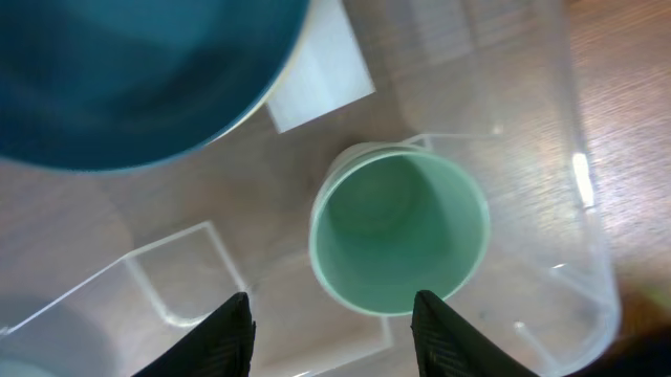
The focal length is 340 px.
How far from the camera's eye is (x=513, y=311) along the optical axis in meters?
0.299

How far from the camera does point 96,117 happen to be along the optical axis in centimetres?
19.0

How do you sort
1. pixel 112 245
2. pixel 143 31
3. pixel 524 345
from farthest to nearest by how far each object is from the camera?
pixel 524 345 → pixel 112 245 → pixel 143 31

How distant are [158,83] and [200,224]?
106mm

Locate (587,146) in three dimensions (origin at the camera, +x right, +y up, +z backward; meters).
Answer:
(0.196, 0.034, -0.263)

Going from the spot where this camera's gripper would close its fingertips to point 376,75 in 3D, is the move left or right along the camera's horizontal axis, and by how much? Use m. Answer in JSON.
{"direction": "right", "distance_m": 0.029}

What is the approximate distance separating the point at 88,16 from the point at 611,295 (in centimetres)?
45.1

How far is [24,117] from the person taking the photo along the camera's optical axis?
174 millimetres

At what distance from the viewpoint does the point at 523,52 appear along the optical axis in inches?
9.49

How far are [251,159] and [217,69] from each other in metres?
0.071

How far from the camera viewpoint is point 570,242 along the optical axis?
0.285 m

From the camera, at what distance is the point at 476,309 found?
296mm

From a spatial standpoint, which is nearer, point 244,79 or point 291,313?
point 244,79

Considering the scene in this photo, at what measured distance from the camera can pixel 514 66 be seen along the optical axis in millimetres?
243

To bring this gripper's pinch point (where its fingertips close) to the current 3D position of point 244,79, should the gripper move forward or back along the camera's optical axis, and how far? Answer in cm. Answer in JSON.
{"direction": "forward", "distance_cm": 8.2}

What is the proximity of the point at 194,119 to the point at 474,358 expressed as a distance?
16.9 cm

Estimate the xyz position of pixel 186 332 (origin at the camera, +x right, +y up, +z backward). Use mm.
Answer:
(-126, -120, -282)

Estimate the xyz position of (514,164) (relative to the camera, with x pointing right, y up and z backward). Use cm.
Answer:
(13.8, 1.9, -26.3)

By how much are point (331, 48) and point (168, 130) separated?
0.118 m

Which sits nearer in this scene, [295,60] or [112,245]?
[295,60]

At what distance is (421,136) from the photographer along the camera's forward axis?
25.1cm

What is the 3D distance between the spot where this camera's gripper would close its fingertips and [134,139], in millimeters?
147

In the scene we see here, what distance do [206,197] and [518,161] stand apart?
240 millimetres

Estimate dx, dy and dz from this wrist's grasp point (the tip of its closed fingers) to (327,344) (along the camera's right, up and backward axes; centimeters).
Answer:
(-0.7, -10.0, -19.9)

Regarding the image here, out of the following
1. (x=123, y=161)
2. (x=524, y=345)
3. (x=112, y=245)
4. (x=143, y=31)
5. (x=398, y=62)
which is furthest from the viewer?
(x=524, y=345)

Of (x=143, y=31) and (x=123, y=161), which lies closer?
(x=123, y=161)

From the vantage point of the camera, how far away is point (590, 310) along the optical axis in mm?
305
